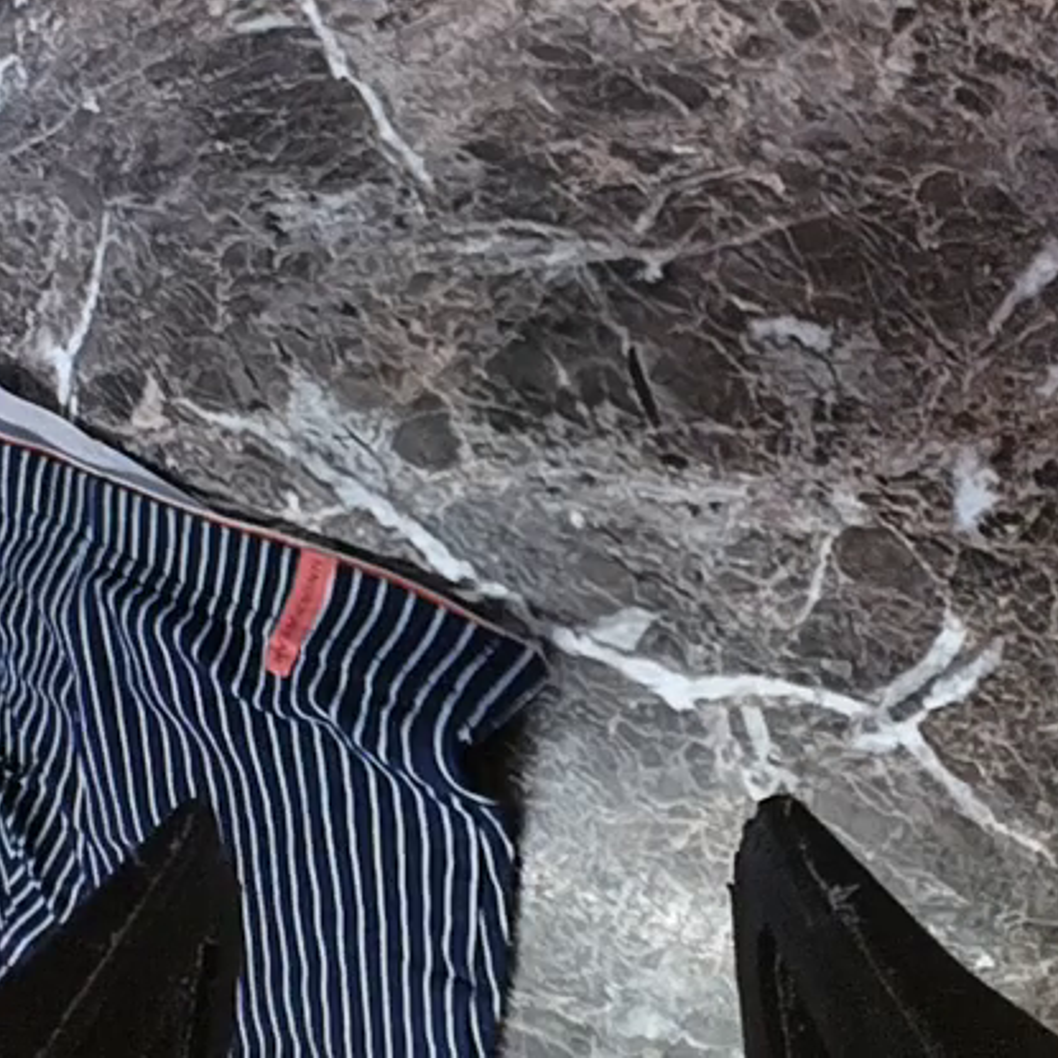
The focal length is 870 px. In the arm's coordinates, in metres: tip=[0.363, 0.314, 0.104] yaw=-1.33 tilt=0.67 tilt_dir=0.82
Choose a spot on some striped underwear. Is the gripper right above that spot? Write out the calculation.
Striped underwear: pixel (54, 651)
Going straight down, the gripper lands at: (649, 735)
Error right in the picture ≈ -0.176 m
Error up in the picture ≈ 0.004 m
Picture right, in the arm's axes = (cos(yaw), sin(yaw)) = (cos(-1.33), sin(-1.33)) = (0.238, -0.971)
Picture up, in the arm's axes = (-sin(yaw), cos(yaw)) = (0.971, 0.238)
Move = error right * picture right + error up * picture up = -0.176 * (0.238, -0.971) + 0.004 * (0.971, 0.238) = (-0.038, 0.172) m
Goal = tip + move = (0.363, 0.314) + (-0.038, 0.172) = (0.325, 0.486) m
Length of the move = sqrt((-0.038)^2 + 0.172^2) = 0.176 m
Lined up (within 0.02 m)? 0.176 >= 0.02, so no
